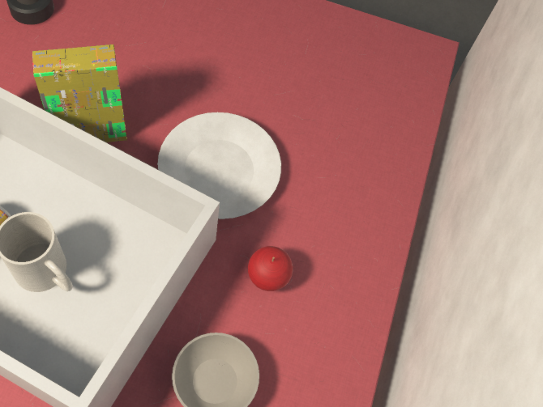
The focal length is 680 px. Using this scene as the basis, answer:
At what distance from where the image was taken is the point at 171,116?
3.481ft

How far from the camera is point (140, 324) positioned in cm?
78.5

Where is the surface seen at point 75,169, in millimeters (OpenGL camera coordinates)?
(-284, 49, -978)

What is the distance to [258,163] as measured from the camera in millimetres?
1031

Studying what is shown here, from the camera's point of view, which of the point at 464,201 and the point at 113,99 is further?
the point at 113,99

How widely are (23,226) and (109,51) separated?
254 mm

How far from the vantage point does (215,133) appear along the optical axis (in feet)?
3.432

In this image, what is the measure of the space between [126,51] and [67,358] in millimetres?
510

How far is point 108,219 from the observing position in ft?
3.169

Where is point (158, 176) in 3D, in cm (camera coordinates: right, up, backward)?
(-14.7, 3.5, -87.4)

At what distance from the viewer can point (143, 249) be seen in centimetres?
95.1

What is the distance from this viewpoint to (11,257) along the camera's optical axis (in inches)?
35.34

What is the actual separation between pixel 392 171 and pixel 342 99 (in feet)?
0.495

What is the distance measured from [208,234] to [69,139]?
0.227m

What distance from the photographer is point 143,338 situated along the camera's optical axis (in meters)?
0.835

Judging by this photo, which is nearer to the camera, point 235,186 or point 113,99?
point 113,99
